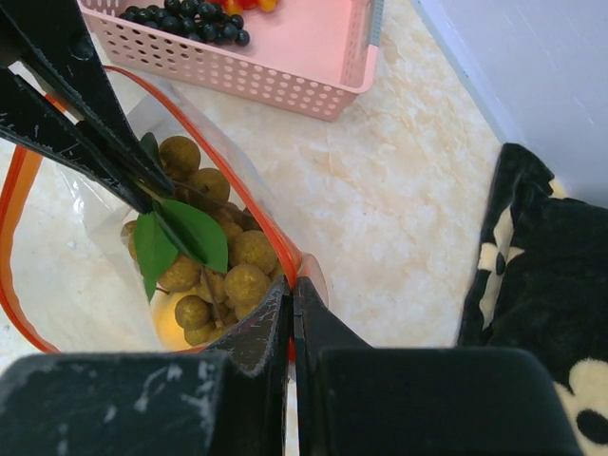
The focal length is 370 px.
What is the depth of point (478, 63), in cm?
53.9
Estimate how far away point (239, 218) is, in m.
0.216
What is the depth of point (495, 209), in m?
0.487
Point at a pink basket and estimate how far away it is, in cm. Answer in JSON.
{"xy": [307, 64], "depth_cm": 46.8}
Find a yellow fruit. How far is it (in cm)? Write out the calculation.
Position in the image: (178, 151)
Edges: (173, 137), (187, 178)
Size in the image = sqrt((187 - 173)^2 + (178 - 137)^2) = 43 px
Actual size: about 2.3 cm
Distance from the camera = focal length * actual size / size in the image = 370 * 2.3 / 43 = 19.8 cm
